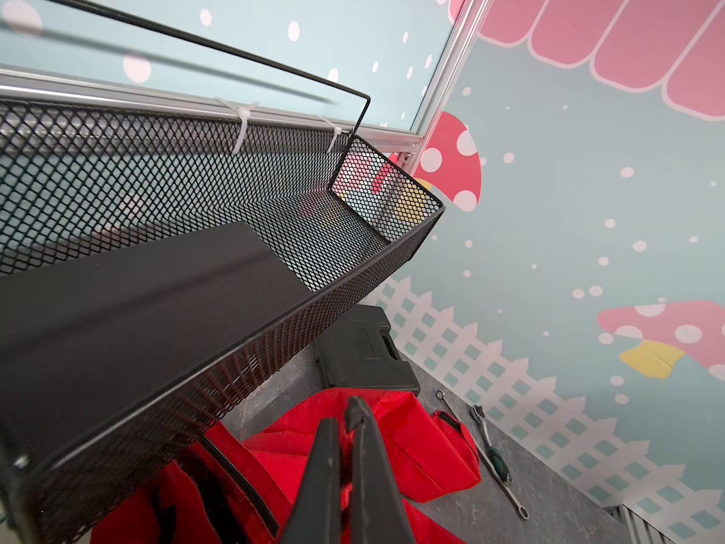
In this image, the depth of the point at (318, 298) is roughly 0.155m.
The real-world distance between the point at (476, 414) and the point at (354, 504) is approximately 0.733m.
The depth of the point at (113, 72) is 0.180m.
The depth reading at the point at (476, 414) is 0.706m.
